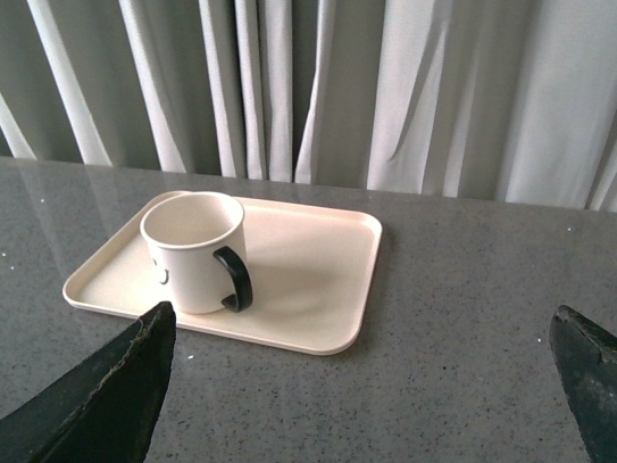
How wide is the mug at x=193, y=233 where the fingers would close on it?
8 centimetres

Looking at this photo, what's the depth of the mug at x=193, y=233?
46 centimetres

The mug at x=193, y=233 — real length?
12 centimetres

